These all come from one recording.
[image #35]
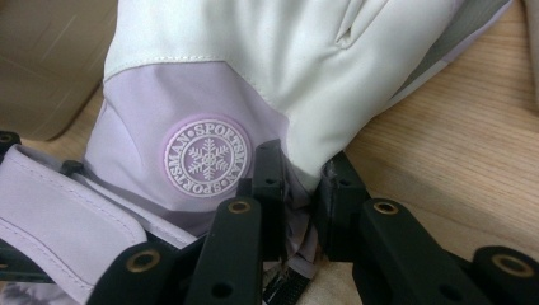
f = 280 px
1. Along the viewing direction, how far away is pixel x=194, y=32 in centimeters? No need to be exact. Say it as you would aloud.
Eight centimetres.
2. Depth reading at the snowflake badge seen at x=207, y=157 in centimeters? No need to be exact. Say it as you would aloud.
Nine centimetres.
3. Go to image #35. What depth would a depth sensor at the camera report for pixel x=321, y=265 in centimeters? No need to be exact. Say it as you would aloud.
Nine centimetres.
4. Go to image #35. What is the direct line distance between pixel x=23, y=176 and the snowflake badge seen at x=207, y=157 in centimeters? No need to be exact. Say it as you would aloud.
Six centimetres.
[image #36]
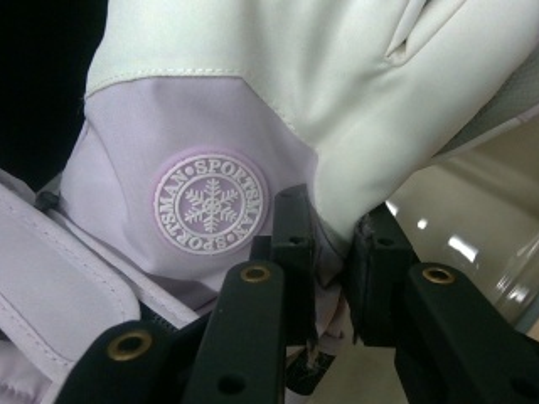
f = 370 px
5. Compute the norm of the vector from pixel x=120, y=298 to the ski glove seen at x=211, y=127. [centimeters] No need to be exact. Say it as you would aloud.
Four centimetres.
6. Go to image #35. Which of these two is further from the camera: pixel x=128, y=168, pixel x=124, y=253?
Pixel x=128, y=168.
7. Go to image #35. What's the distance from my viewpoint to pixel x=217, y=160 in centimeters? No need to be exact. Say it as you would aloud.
Nine centimetres.
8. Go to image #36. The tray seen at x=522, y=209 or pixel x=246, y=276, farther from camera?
The tray seen at x=522, y=209.
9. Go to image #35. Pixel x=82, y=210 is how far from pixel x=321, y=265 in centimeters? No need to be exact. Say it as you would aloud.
Eight centimetres.
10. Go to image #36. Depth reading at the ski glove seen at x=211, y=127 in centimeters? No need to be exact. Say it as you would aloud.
Eight centimetres.
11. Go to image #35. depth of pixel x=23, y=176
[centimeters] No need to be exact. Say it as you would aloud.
Nine centimetres.
